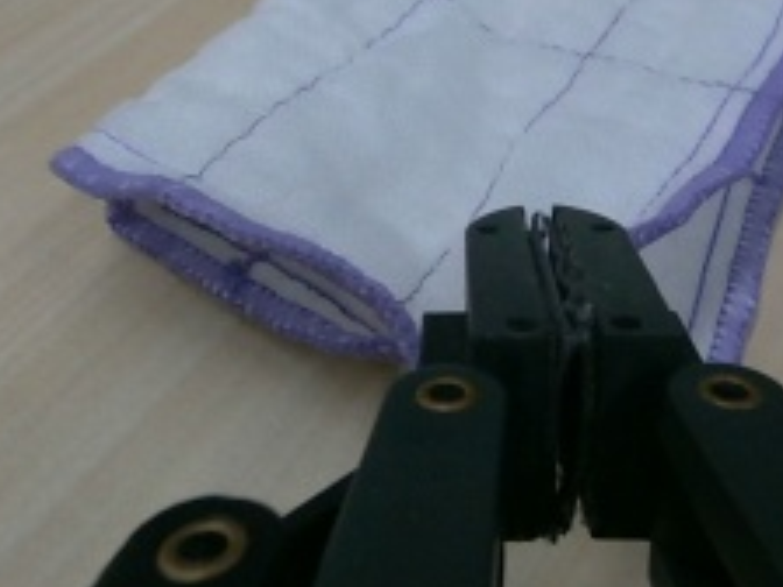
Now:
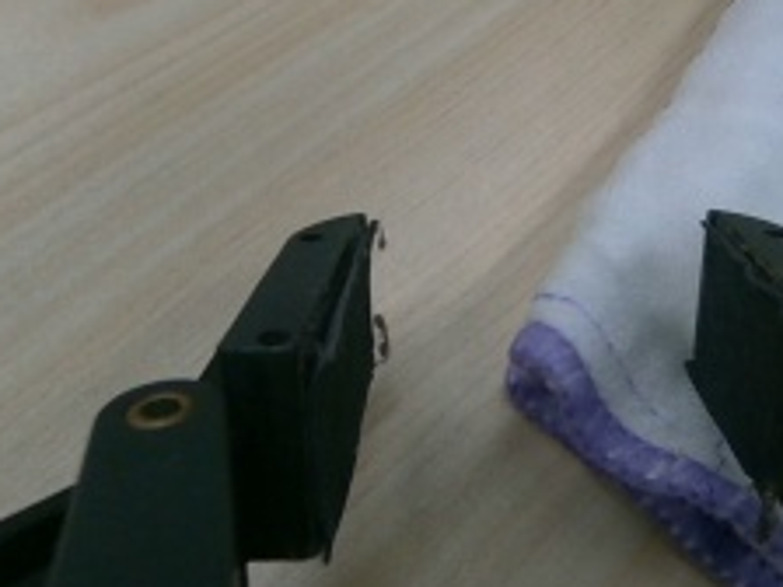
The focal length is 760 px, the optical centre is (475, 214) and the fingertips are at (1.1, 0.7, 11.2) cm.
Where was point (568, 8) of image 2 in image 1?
[210, 1]
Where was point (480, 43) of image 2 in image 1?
[139, 35]
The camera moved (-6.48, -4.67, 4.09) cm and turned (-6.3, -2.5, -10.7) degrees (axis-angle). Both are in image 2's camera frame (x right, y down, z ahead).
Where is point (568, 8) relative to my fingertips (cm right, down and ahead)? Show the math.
Same point in image 1: (210, 1)
Lens distortion: small
Without the rotation = (210, 1) rotated by (6.3, 2.5, 10.7) degrees = (289, -133)
Parallax in x = 289 − 568 = -279 px
Pixels from centre = 289 − 475 = -186 px
Depth = (focal length × move right − pixels from centre × move ahead) / parallax = (760 × (-6.48) − (-186) × 4.09) / (-279) = (-4924.8 − (-760.74)) / (-279) = -4164.06 / (-279) = 14.9 cm
Right of the camera = (x − centre x) × depth / focal length = (568 − 475) × 14.9 / 760 = 1.8 cm
Down from the camera = (y − centre y) × depth / focal length = (8 − 214) × 14.9 / 760 = -4.0 cm
Offset = (right, down, depth) − fingertips = (1.8, -4.0, 14.9) − (1.1, 0.7, 11.2) = (0.7, -4.7, 3.7) cm
If I closed now, would that point be between the fingertips? no
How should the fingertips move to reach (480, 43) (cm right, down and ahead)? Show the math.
Same point in image 1: (139, 35)
Lens distortion: small
Without the rotation = (139, 35) rotated by (6.3, 2.5, 10.7) degrees = (214, -110)
Parallax in x = 214 − 480 = -266 px
Pixels from centre = 214 − 475 = -261 px
Depth = (focal length × move right − pixels from centre × move ahead) / parallax = (760 × (-6.48) − (-261) × 4.09) / (-266) = (-4924.8 − (-1067.49)) / (-266) = -3857.31 / (-266) = 14.5 cm
Right of the camera = (x − centre x) × depth / focal length = (480 − 475) × 14.5 / 760 = 0.1 cm
Down from the camera = (y − centre y) × depth / focal length = (43 − 214) × 14.5 / 760 = -3.3 cm
Offset = (right, down, depth) − fingertips = (0.1, -3.3, 14.5) − (1.1, 0.7, 11.2) = (-1.0, -4.0, 3.3) cm
If I closed now, would that point be between the fingertips? no
